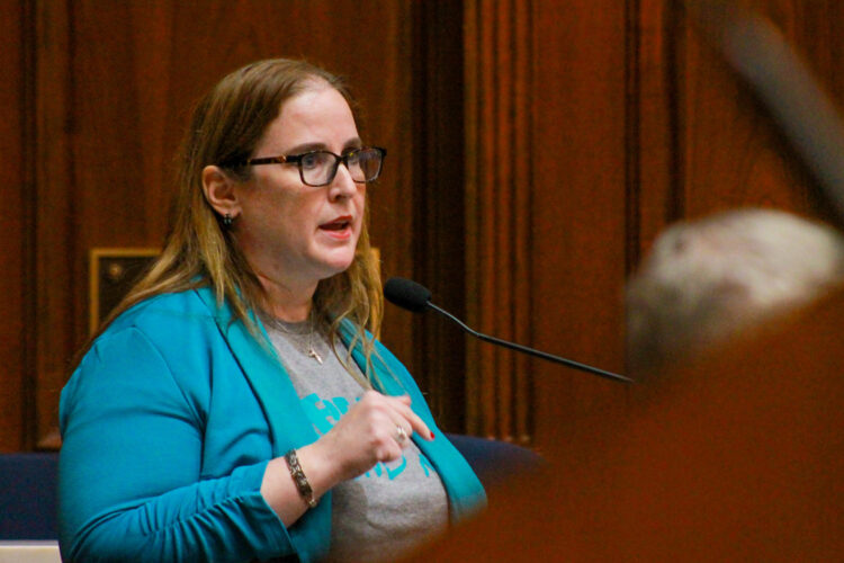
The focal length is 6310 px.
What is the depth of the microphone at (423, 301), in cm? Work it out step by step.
Opposite edges: (389, 278), (622, 383)
Physical size across the view ≈ 30.5 cm
Apparent size = √((622 − 389)² + (383 − 278)²) = 256 px
Depth = focal length × physical size ÷ apparent size = 6310 × 30.5 ÷ 256 = 751.8 cm
